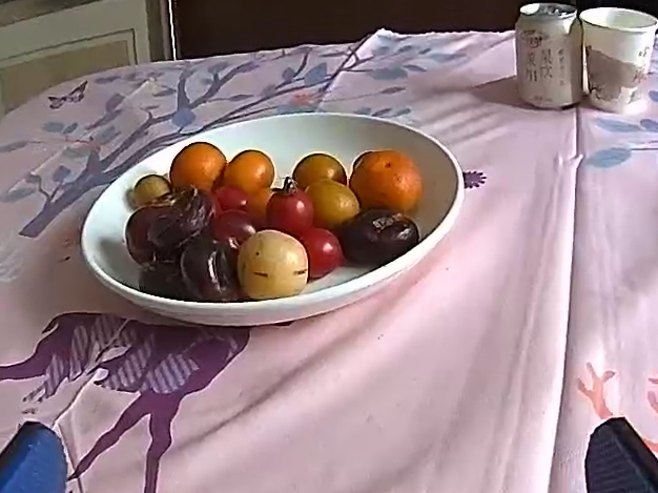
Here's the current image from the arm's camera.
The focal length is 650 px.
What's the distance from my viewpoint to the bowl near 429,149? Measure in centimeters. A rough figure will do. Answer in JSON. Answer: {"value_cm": 46}
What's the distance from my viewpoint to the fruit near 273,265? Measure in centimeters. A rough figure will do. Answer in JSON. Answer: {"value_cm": 35}
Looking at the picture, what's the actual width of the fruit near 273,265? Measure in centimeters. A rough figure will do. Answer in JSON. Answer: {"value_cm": 4}
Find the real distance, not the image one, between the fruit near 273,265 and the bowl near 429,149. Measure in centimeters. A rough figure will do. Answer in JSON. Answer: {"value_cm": 17}
